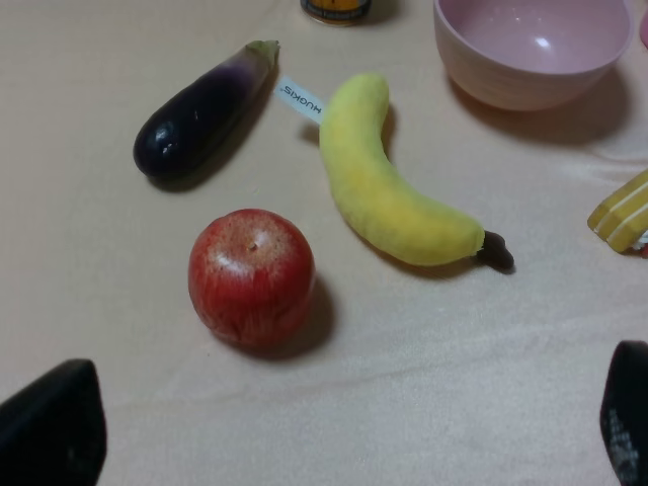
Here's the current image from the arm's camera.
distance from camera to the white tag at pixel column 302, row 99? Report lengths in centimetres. 44.1 cm.
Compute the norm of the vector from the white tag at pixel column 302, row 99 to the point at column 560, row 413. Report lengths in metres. 0.267 m.
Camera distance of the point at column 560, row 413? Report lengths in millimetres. 364 mm.
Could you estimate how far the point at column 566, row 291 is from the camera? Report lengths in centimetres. 41.0 cm.
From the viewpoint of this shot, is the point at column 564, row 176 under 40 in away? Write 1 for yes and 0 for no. 1
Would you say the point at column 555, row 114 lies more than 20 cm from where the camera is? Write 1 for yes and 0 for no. 1
